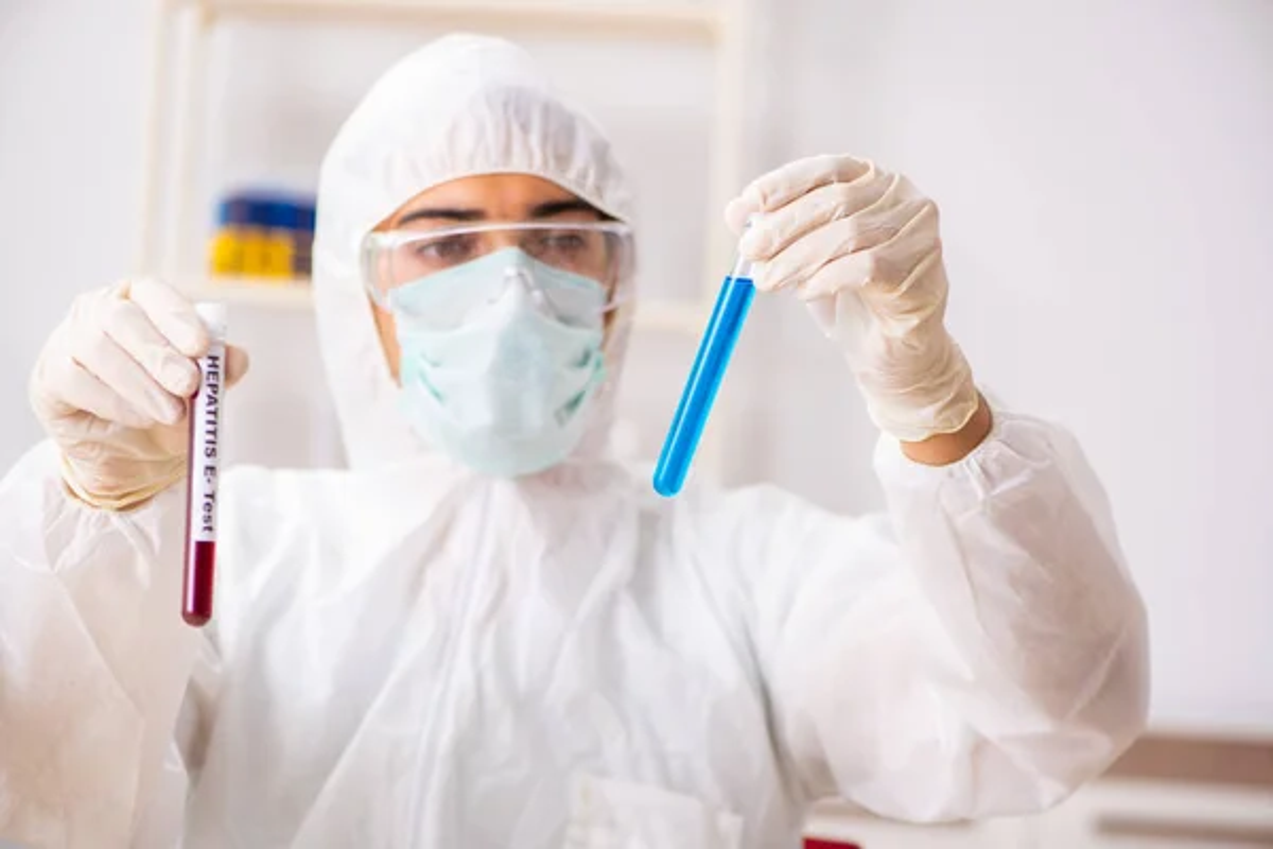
Q: What's your best estimate of how long the test tube with red blood located at (x=206, y=474) is?
A: I'd put the test tube with red blood located at (x=206, y=474) at 15.0 centimetres.
Q: Work out which of the blue face mask located at (x=499, y=364) and the latex glove located at (x=864, y=283) is closer to the camera.
A: The nearer one is the latex glove.
Q: What's the as-the-crow-flies distance from the blue face mask located at (x=499, y=364) to the latex glove located at (x=864, y=283)?
A: That's roughly 27.5 centimetres.
Q: How far does the test tube with blue liquid located at (x=705, y=378) lie from the point of view of this shot?
A: Its depth is about 97.2 centimetres.
Q: What depth would a depth sensor at the camera report for the test tube with red blood located at (x=206, y=474)?
A: It's roughly 96.7 centimetres from the lens.
Q: What's the test tube with red blood located at (x=206, y=474)'s width?
A: I'd say 1.4 centimetres.
Q: the test tube with blue liquid located at (x=705, y=378), width
A: My estimate is 1.5 centimetres.
